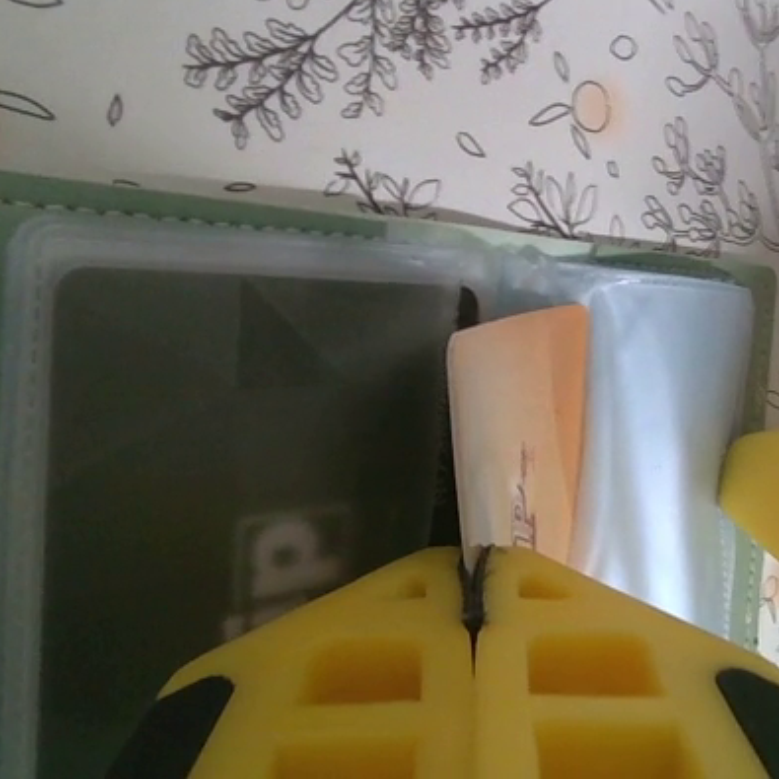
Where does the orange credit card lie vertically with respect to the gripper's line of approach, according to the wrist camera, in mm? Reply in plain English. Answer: 16mm up.
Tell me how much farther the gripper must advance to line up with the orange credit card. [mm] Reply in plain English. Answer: 25mm forward.
